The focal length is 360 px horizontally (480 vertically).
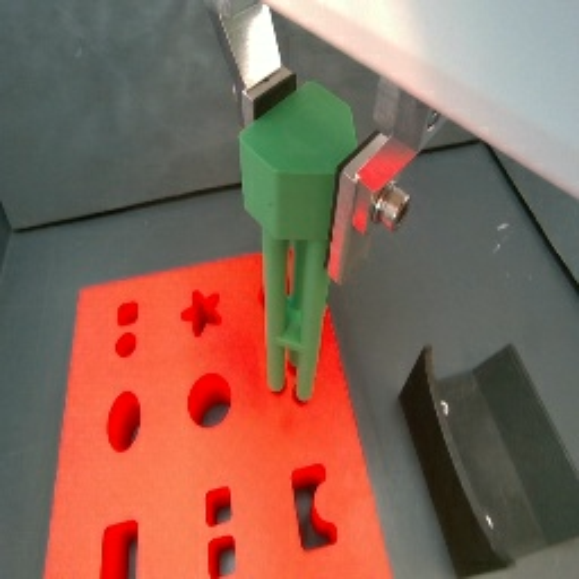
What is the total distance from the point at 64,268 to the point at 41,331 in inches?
2.54

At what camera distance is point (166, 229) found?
438mm

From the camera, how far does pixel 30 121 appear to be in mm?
415

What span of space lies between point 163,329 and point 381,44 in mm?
283

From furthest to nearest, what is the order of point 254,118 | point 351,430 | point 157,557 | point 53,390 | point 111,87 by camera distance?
point 111,87 > point 53,390 > point 351,430 > point 157,557 > point 254,118

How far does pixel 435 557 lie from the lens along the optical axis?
0.283 metres

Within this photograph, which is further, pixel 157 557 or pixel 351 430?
pixel 351 430

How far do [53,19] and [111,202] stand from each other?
163 millimetres

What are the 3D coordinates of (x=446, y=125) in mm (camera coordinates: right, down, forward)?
(228, -174, 489)

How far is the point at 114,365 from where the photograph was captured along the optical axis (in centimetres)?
30.4

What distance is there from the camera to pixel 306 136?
121 mm

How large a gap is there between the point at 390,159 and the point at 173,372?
0.800 ft

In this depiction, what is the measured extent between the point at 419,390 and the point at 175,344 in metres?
0.212

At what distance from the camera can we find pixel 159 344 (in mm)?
312

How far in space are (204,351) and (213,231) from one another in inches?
6.27

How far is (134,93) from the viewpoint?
1.396ft

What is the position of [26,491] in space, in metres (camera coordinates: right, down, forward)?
(-0.224, 0.131, 0.306)

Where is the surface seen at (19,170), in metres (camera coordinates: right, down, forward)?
(-0.316, -0.109, 0.421)

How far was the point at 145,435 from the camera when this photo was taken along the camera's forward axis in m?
0.277

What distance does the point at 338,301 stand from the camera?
0.391 metres

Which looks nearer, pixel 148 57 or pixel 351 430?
pixel 351 430

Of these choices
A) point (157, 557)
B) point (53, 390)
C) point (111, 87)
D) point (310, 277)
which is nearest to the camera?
point (310, 277)

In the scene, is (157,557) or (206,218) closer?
(157,557)
